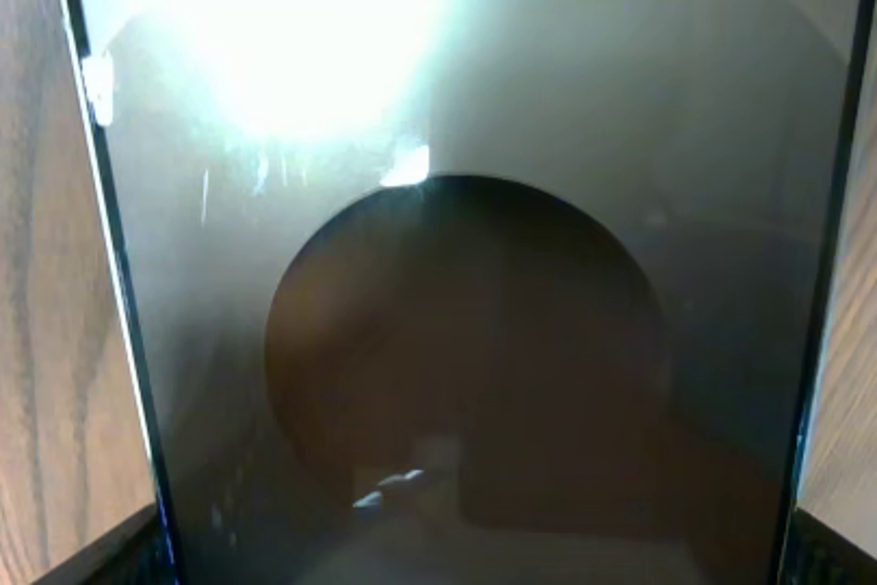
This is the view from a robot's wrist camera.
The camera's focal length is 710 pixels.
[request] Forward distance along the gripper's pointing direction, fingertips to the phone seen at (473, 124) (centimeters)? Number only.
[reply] 0.8
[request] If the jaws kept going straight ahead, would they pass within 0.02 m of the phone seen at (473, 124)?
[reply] No.
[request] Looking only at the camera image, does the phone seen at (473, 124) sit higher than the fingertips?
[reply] Yes.
